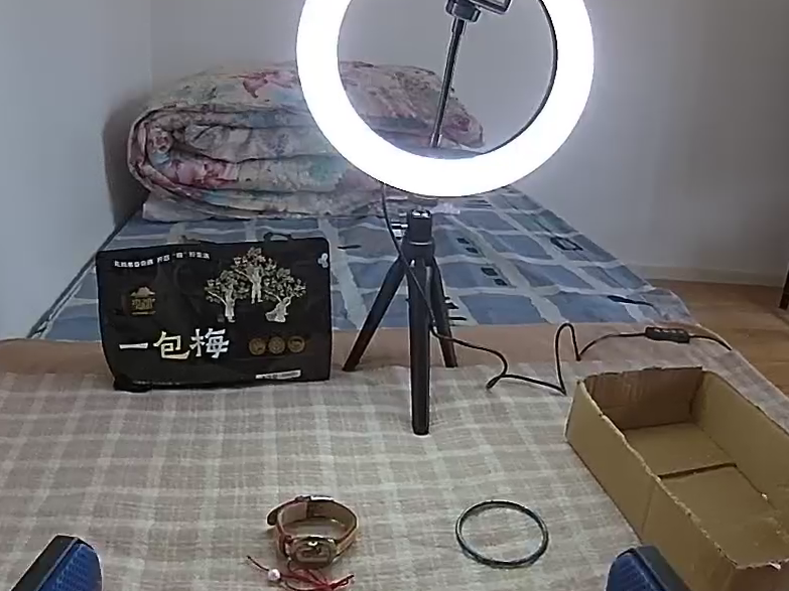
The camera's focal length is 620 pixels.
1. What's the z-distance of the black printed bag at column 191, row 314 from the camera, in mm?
It's 601 millimeters away.
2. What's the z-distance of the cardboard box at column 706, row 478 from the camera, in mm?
It's 495 millimeters away.
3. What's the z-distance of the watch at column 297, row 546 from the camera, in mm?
It's 419 millimeters away.
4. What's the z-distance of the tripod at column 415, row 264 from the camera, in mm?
It's 574 millimeters away.
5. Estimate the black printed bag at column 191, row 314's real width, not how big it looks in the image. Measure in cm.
It measures about 14.5 centimeters.
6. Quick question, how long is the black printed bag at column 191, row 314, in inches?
I'd put the black printed bag at column 191, row 314 at 9.2 inches.
